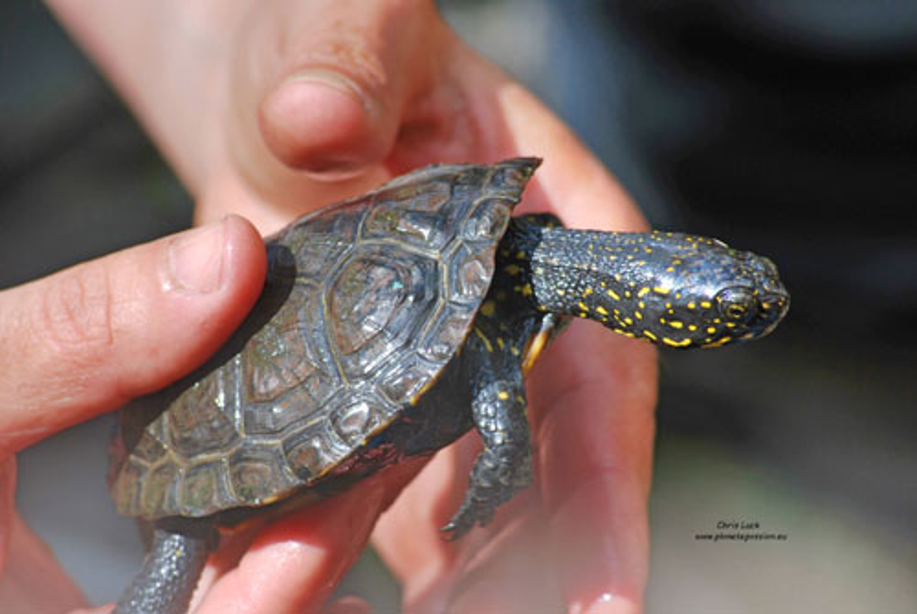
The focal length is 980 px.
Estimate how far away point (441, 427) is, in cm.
15.3
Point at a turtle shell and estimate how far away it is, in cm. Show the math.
Position in the image: (323, 347)
Endpoints: (132, 515), (536, 160)
Span in pixels = √((536 - 132)² + (515 - 160)²) = 538 px
Real span ≈ 8.2 cm
Depth = focal length · real span / span in pixels = 980 · 8.2 / 538 = 14.9 cm
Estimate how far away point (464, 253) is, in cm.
14.7
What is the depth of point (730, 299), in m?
0.140
